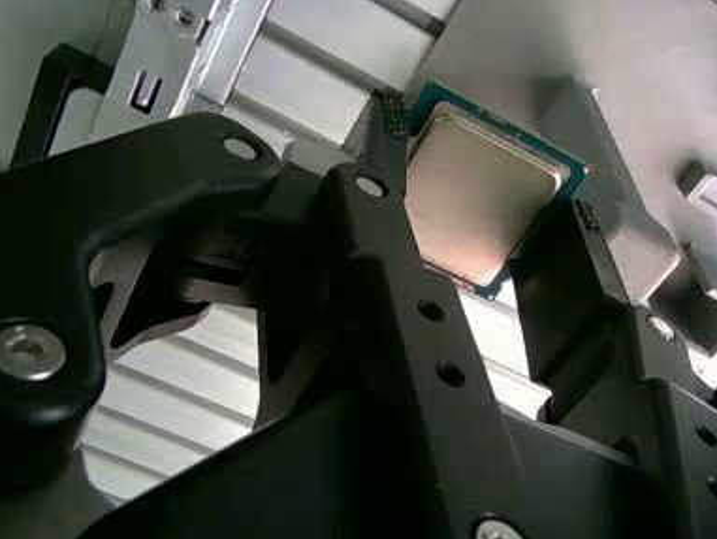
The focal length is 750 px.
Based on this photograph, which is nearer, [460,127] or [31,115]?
[460,127]

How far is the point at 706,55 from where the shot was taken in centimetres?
32.8

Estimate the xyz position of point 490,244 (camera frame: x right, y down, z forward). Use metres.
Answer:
(0.027, -0.005, 0.152)

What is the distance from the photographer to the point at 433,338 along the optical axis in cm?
8.4

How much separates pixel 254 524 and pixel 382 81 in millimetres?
314

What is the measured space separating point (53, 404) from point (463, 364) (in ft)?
0.14

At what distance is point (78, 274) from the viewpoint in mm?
78

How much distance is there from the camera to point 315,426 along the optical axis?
76mm

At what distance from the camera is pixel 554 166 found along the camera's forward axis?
5.56 inches

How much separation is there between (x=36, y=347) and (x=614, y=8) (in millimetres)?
315

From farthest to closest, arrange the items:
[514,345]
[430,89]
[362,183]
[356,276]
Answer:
[514,345] > [430,89] > [362,183] > [356,276]

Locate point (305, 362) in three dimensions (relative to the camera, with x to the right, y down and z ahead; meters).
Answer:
(-0.007, 0.012, 0.101)

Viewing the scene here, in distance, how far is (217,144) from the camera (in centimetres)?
10.7

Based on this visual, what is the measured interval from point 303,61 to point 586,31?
0.13 metres

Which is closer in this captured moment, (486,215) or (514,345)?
(486,215)

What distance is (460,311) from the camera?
91mm

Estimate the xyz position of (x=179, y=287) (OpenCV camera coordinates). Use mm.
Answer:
(-25, 2, 108)

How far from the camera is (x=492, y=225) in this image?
0.15 m

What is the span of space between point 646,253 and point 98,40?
17.1cm

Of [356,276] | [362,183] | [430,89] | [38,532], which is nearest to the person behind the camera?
[38,532]

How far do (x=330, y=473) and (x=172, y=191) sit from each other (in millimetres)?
42

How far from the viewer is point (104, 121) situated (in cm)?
19.4
